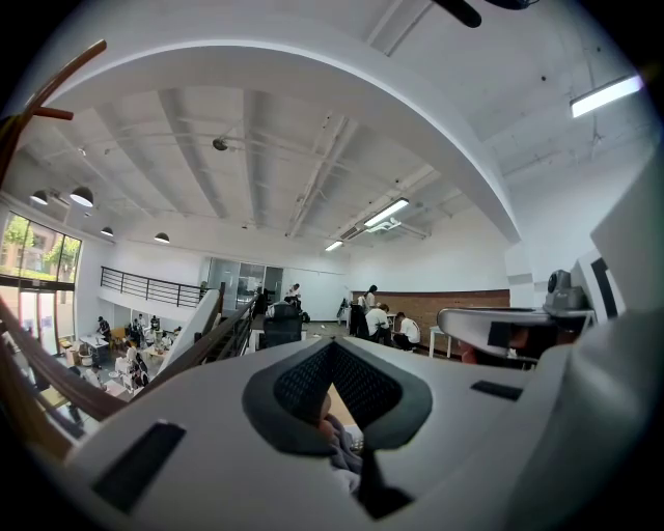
**Question:** So how far away from us is point 450,196 in this picture?
**Answer:** 260 centimetres.

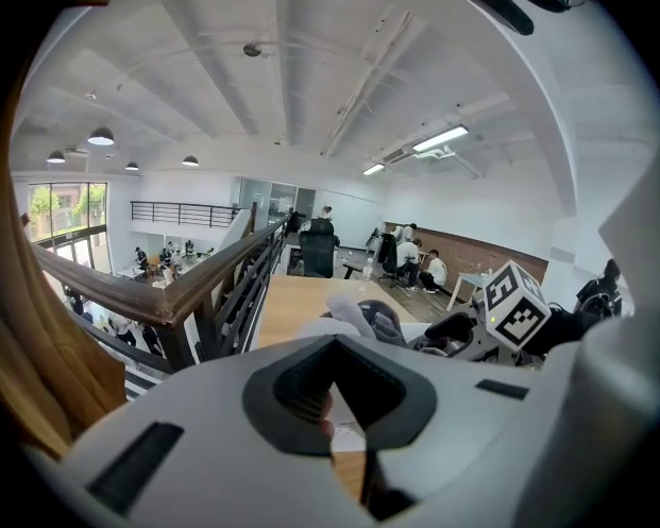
**Question:** So how far away from us is point 370,119 in this picture?
**Answer:** 264 centimetres.

